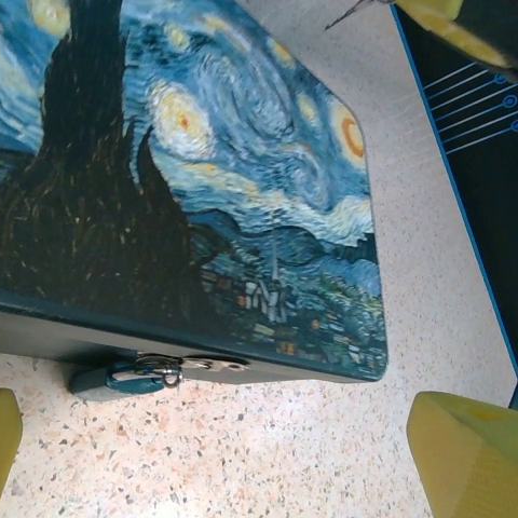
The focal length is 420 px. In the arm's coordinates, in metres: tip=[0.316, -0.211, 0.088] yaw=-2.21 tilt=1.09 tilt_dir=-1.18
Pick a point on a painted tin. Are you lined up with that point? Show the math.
Painted tin: at (186, 162)
Spot straight below the gripper: (55, 417)
Offset right in the image ≈ -0.008 m (measured parallel to the ground, though from here the point appears right of the landing spot)
Offset up in the image ≈ 0.063 m
Image right, in the arm's axes = (cos(yaw), sin(yaw)) = (cos(-2.21), sin(-2.21)) = (-0.597, -0.803)
Image up, in the arm's axes = (-sin(yaw), cos(yaw)) = (0.803, -0.597)
Move = offset right × image right + offset up × image up = -0.008 × (-0.597, -0.803) + 0.063 × (0.803, -0.597) = (0.055, -0.031) m
Goal = tip + move = (0.316, -0.211) + (0.055, -0.031) = (0.371, -0.242) m
Length of the move = √(0.055² + (-0.031)²) = 0.063 m
Lined up (within 0.02 m)? 0.063 ≥ 0.02, so no
